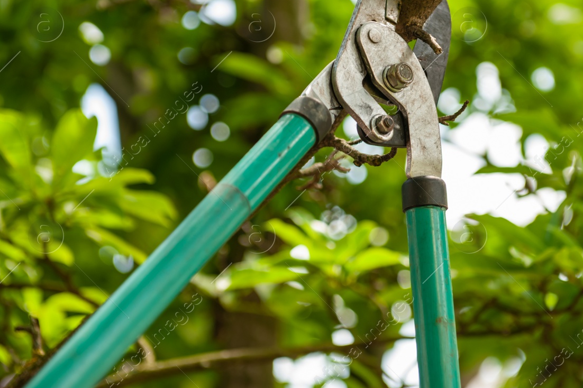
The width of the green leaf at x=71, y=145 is 5 centimetres.
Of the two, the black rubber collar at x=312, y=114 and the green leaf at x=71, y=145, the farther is the green leaf.
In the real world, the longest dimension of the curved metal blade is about 12 centimetres.
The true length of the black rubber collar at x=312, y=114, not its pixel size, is 3 centimetres.
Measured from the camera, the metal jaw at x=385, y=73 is 72 centimetres away.
